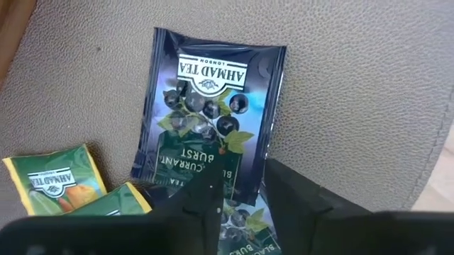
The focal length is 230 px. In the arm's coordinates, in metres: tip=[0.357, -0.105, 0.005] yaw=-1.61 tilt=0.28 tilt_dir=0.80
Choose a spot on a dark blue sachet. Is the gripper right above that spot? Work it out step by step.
Dark blue sachet: at (209, 120)
Going straight down, the gripper lands at: (247, 168)
Gap right in the picture ≈ -0.019 m
Gap up in the picture ≈ 0.021 m
Picture right, in the arm's axes = (cos(yaw), sin(yaw)) = (cos(-1.61), sin(-1.61)) = (-0.039, -0.999)
Picture up, in the arm's axes = (-sin(yaw), cos(yaw)) = (0.999, -0.039)
Move = gap right · picture right + gap up · picture up = -0.019 · (-0.039, -0.999) + 0.021 · (0.999, -0.039) = (0.022, 0.018) m
Goal = tip + move = (0.357, -0.105) + (0.022, 0.018) = (0.379, -0.087) m
Length of the move = √(0.022² + 0.018²) = 0.028 m
Lined up (within 0.02 m)? 0.028 ≥ 0.02, so no
